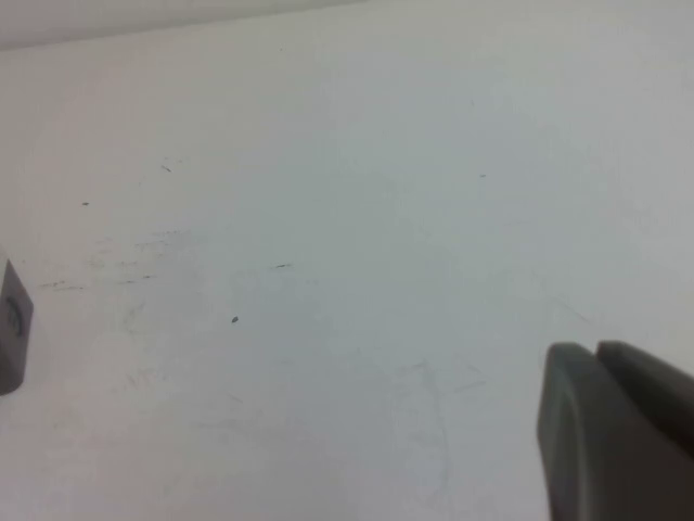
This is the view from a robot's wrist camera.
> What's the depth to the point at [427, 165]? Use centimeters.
42.2
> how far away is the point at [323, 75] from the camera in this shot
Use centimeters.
54.8
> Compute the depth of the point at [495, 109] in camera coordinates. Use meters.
0.466
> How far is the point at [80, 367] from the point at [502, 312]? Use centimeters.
20.7
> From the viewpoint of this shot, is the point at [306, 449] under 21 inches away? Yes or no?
Yes.
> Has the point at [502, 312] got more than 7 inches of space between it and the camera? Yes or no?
Yes.
